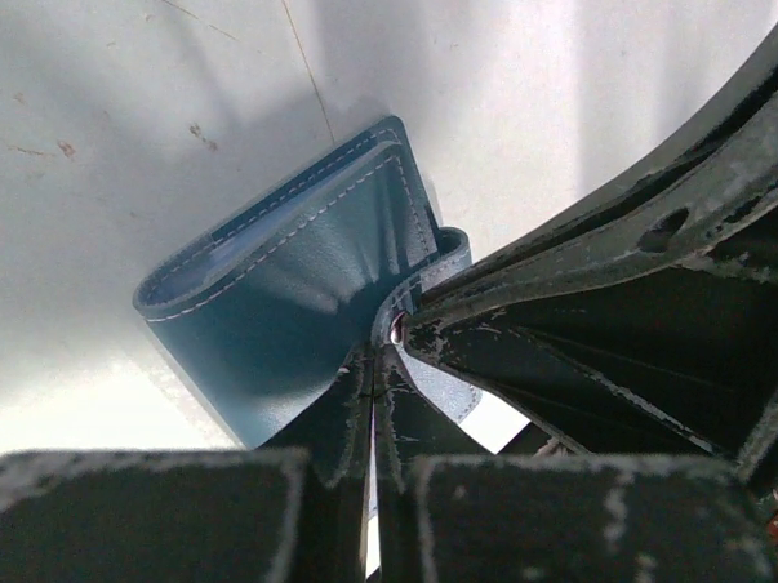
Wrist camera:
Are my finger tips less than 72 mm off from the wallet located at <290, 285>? Yes.
